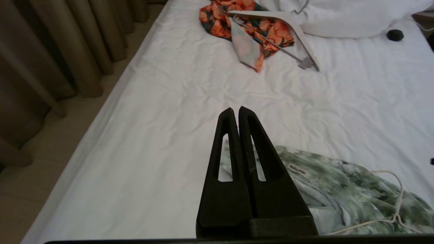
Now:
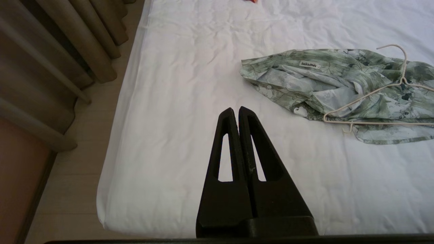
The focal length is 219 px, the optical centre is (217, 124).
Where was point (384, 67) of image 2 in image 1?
[378, 197]
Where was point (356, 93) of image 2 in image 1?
[344, 224]
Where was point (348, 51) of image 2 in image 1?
[343, 163]
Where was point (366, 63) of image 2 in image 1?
[359, 182]
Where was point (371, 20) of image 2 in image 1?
[372, 128]
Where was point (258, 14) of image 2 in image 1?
[258, 86]
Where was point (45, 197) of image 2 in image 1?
out of view
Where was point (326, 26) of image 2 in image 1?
[325, 121]
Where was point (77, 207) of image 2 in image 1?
[1, 240]
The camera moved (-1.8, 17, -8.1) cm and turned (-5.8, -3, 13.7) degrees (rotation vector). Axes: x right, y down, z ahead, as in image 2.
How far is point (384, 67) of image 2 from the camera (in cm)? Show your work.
In image 1: (378, 197)
Lens distortion: small
Corrected for the turn = (378, 197) rotated by (5.8, 3, -13.7) degrees = (403, 134)
Parallax in y = 134 − 67 = 67 px
Pixels from centre = 134 − 124 = 10 px
Depth = (focal length × move down − pixels from centre × move ahead) / parallax = (219 × 17 − 10 × (-8.1)) / 67 = (3723 − (-81)) / 67 = 3804 / 67 = 56.8 cm
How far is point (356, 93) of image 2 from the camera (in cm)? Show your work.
In image 1: (344, 224)
Lens distortion: small
Corrected for the turn = (344, 224) rotated by (5.8, 3, -13.7) degrees = (373, 168)
Parallax in y = 168 − 93 = 75 px
Pixels from centre = 168 − 124 = 44 px
Depth = (focal length × move down − pixels from centre × move ahead) / parallax = (219 × 17 − 44 × (-8.1)) / 75 = (3723 − (-356.4)) / 75 = 4079.4 / 75 = 54.4 cm
